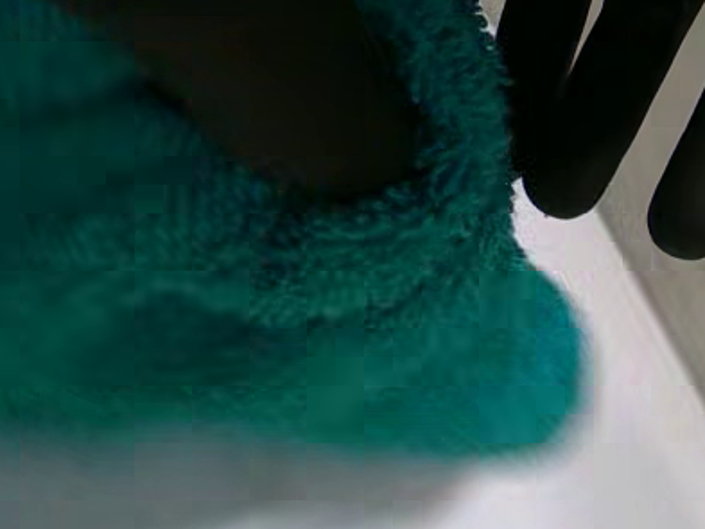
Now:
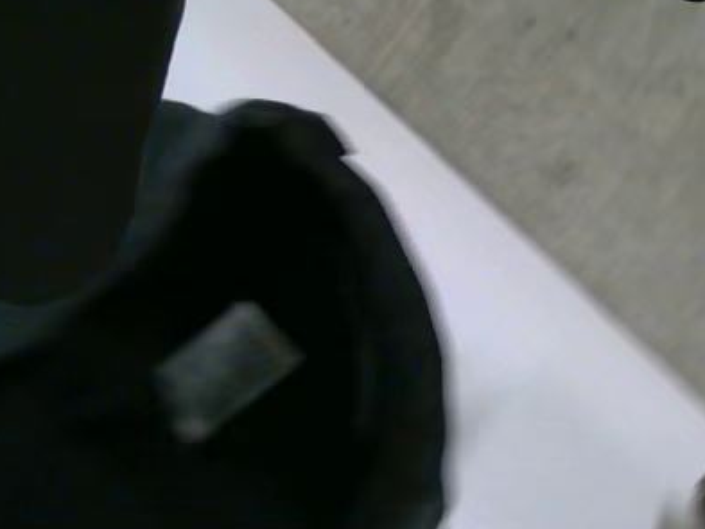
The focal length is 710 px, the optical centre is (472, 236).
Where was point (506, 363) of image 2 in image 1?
[617, 420]
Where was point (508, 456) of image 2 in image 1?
[605, 513]
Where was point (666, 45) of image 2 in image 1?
out of view
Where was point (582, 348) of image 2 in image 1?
[681, 433]
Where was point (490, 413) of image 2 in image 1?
[596, 464]
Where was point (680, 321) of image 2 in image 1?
out of view
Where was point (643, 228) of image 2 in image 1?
out of view
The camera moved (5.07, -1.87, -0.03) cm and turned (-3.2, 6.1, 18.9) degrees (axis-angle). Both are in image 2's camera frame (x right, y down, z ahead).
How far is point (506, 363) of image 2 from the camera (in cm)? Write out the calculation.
Match in image 1: (617, 420)
Lens distortion: small
With the camera's turn undone = (617, 420) rotated by (3.2, -6.1, -18.9) degrees = (583, 333)
Disparity in x = 583 − 506 = 77 px
Pixels from centre = 583 − 472 = 111 px
Depth = (focal length × move right − pixels from centre × move ahead) / disparity = (710 × 5.07 − 111 × (-0.03)) / 77 = (3599.7 − (-3.33)) / 77 = 3603.03 / 77 = 46.8 cm
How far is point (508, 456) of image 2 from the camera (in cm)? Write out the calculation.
Match in image 1: (605, 513)
Lens distortion: small
With the camera's turn undone = (605, 513) rotated by (3.2, -6.1, -18.9) degrees = (600, 421)
Disparity in x = 600 − 508 = 92 px
Pixels from centre = 600 − 472 = 128 px
Depth = (focal length × move right − pixels from centre × move ahead) / disparity = (710 × 5.07 − 128 × (-0.03)) / 92 = (3599.7 − (-3.84)) / 92 = 3603.54 / 92 = 39.2 cm
